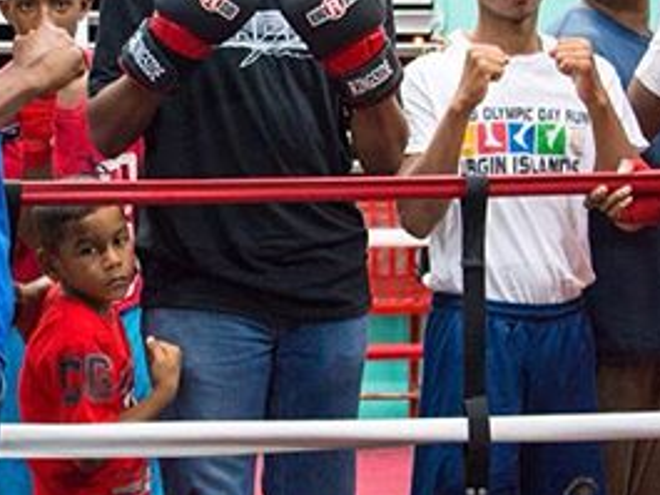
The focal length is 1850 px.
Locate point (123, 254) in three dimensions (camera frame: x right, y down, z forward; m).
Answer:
(-0.27, 0.01, 2.42)

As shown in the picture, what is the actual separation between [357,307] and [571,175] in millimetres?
394

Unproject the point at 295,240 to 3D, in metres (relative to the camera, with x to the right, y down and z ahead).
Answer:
(-0.04, -0.01, 2.36)

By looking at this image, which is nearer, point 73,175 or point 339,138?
point 339,138

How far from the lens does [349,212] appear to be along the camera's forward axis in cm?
245

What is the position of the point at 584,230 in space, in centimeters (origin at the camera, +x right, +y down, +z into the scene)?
(35, -2, 262)

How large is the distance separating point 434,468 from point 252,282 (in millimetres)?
373

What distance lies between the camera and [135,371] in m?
2.72

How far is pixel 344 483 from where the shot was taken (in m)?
2.43

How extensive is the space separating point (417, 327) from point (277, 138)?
3.84 meters

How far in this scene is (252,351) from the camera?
7.67ft

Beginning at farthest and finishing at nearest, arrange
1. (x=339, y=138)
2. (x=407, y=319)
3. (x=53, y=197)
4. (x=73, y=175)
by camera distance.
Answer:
(x=407, y=319), (x=73, y=175), (x=339, y=138), (x=53, y=197)

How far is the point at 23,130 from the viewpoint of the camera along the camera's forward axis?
290 centimetres

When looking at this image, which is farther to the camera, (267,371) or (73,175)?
(73,175)

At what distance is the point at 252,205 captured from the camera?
236 cm

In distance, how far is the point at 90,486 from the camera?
7.62 ft

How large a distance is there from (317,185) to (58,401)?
20.8 inches

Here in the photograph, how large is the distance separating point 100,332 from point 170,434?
15.3 inches

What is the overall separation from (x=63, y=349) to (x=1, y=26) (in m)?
4.21

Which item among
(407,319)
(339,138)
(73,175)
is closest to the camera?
(339,138)

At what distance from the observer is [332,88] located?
8.06 ft

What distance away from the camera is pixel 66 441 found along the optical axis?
2.11 m

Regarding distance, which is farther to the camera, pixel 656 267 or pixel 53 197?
pixel 656 267
